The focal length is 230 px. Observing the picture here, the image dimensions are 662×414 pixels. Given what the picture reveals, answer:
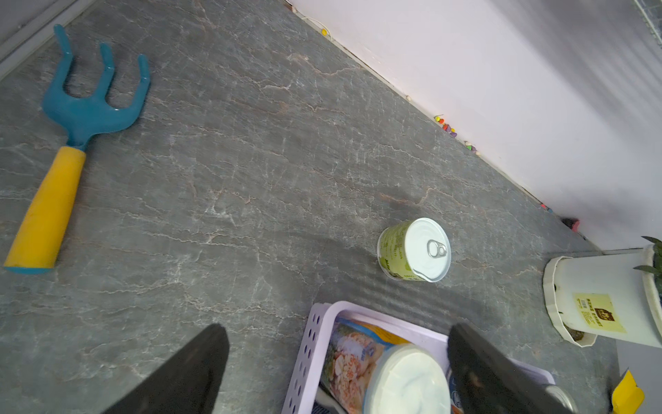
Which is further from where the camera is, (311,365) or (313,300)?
(313,300)

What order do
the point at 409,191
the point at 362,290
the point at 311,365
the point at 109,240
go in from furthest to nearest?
the point at 409,191
the point at 362,290
the point at 109,240
the point at 311,365

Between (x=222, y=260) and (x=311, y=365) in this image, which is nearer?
(x=311, y=365)

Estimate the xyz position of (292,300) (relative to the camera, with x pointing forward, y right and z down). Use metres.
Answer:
(0.273, -0.049, 0.107)

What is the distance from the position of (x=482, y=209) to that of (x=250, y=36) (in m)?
0.483

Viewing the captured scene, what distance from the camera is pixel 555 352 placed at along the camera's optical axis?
444mm

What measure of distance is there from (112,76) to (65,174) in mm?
111

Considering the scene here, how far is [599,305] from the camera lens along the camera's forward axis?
40.5cm

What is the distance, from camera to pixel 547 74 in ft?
1.177

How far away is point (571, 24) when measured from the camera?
307 mm

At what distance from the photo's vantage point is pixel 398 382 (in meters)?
0.150

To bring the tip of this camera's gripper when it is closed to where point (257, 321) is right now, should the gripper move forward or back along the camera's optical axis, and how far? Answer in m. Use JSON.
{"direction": "forward", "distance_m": 0.158}

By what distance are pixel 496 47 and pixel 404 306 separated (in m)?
0.387

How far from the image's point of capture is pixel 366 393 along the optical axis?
0.150 metres

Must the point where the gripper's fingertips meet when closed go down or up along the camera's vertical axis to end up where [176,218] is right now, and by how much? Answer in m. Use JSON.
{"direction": "up", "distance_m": 0.035}

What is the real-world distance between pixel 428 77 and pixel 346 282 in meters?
0.364

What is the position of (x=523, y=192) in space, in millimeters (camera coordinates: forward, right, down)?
(522, 426, -23)

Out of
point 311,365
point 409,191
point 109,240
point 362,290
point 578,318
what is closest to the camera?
point 311,365

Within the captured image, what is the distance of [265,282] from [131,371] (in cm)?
13.0

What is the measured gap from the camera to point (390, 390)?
0.147 m

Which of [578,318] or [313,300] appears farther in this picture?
[578,318]

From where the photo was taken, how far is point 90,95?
9.39 inches

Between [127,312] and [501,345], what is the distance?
0.521 metres

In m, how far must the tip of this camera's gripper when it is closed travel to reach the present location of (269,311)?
0.191

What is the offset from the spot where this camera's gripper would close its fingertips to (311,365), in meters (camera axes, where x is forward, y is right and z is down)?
(0.094, -0.018, 0.073)

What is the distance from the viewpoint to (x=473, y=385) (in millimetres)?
78

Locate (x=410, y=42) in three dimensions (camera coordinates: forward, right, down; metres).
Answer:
(0.382, 0.125, -0.248)
